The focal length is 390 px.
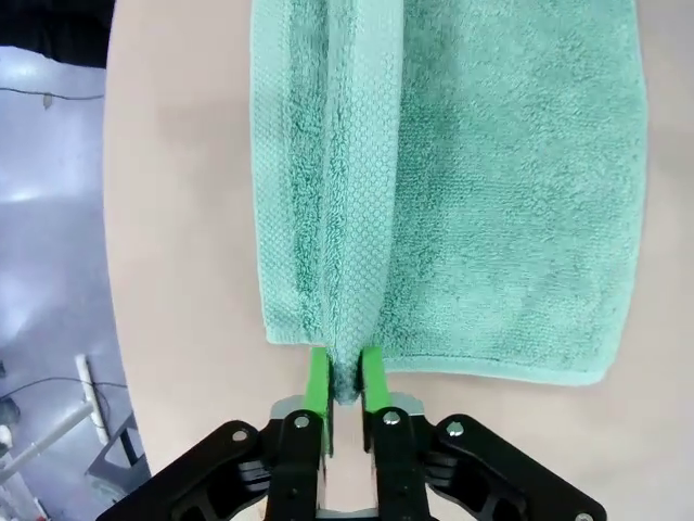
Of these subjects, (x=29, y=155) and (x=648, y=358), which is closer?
(x=648, y=358)

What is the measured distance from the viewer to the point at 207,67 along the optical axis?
168 mm

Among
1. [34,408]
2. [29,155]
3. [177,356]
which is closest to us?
[177,356]

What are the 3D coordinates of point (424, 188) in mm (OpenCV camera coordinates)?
(33, -33, 160)

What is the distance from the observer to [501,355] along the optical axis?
0.17m

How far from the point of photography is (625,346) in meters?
0.16

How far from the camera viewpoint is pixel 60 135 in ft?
4.03

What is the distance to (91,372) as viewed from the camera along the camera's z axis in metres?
1.50

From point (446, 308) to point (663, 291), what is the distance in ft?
0.37

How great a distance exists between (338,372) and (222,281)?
8.3 centimetres

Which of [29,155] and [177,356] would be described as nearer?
[177,356]

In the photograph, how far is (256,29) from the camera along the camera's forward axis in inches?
6.20

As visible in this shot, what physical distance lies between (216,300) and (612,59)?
0.22 m

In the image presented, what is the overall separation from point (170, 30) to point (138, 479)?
1391 mm

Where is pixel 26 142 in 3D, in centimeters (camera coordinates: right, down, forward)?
(-142.3, -56.1, 127.5)

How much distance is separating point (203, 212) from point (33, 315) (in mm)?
2008

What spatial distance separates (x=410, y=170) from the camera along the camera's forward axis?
0.521 feet

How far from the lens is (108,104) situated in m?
0.18

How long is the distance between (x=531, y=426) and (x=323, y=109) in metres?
0.19

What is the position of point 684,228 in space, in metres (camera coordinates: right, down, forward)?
(0.165, -0.019, 0.139)

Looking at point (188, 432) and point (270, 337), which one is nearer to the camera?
point (270, 337)

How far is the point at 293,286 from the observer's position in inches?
7.28

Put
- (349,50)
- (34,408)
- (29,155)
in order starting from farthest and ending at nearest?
1. (34,408)
2. (29,155)
3. (349,50)
